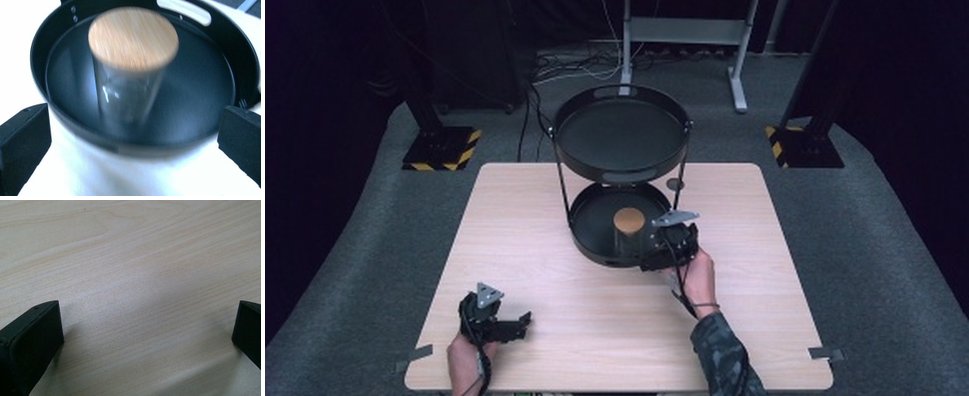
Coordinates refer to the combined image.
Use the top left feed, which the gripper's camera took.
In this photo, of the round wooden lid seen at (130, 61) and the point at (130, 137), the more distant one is the point at (130, 137).
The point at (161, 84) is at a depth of 22.0 centimetres.
